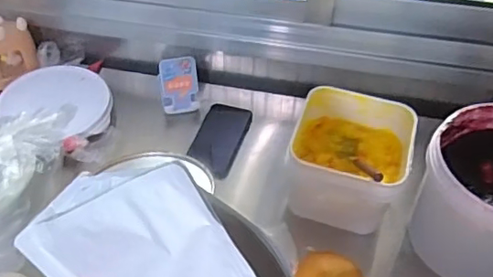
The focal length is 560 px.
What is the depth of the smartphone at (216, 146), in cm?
96.9
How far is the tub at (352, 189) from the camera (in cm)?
86.3
